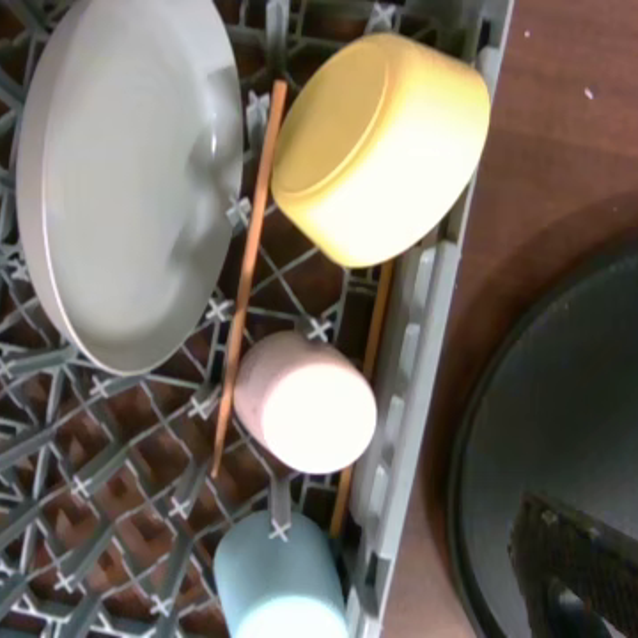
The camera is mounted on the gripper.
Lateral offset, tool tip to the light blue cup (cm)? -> For the light blue cup: 2.2 cm to the right.
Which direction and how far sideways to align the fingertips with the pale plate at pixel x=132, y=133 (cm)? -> Approximately 5.2 cm to the left.
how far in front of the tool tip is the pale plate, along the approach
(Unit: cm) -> Close to 22.5 cm.
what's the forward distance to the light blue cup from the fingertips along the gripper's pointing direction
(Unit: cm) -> 13.9 cm ahead.
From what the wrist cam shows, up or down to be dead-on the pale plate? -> It's up.
